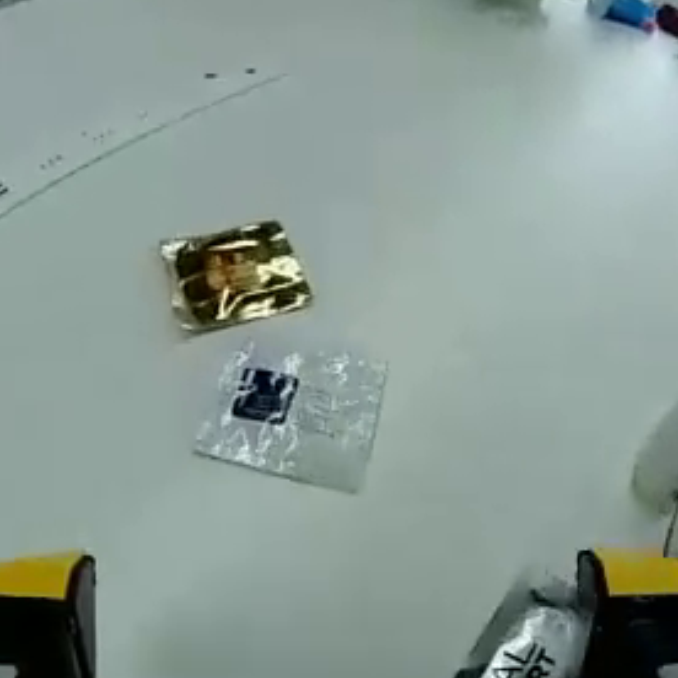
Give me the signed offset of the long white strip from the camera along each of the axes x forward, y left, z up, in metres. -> (0.310, 0.163, 0.115)
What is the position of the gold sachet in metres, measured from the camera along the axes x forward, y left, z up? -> (0.244, 0.051, 0.023)
